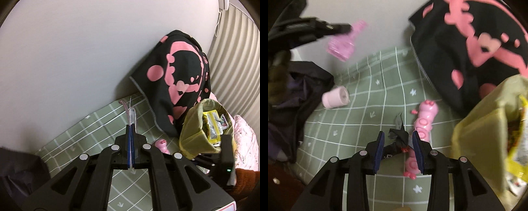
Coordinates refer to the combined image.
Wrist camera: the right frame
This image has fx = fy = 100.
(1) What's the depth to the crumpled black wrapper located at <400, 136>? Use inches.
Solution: 5.8 inches
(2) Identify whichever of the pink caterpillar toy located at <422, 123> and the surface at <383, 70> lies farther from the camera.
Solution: The surface at <383, 70>
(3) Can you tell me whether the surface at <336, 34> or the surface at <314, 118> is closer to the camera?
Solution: The surface at <336, 34>
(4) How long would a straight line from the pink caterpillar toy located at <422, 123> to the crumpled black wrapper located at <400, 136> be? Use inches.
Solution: 1.8 inches
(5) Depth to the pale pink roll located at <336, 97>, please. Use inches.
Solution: 8.6 inches
